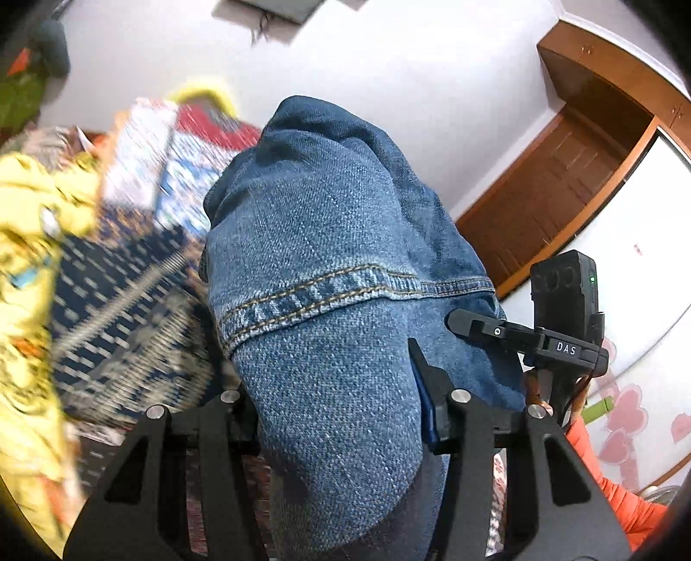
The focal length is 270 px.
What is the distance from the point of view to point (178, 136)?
0.352 meters

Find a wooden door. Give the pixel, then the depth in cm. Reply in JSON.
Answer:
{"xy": [553, 186], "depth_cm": 150.8}

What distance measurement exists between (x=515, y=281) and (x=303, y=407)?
4.701 feet

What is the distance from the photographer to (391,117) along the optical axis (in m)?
1.347

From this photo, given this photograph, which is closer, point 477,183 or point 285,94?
point 285,94

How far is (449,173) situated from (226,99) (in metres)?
1.666

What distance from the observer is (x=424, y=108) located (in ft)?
4.362

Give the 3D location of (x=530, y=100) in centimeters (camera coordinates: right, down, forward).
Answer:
(145.8, -140.7, 134.9)

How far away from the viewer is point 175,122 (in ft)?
1.154

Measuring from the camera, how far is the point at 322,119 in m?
0.139

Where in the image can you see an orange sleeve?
[613, 496]

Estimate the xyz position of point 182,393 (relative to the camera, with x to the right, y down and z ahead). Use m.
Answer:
(-0.167, 0.118, 0.215)

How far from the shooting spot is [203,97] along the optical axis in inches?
35.72

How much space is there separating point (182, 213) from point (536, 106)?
97.53 inches

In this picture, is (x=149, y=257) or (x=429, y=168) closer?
(x=149, y=257)

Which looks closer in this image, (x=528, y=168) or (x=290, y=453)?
(x=290, y=453)

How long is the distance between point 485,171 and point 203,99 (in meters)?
2.155

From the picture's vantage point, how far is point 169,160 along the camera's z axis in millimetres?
343

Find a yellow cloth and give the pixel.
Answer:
[26, 259]

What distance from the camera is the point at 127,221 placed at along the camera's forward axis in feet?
0.997

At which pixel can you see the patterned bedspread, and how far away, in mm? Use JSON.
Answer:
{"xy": [130, 302], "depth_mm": 234}
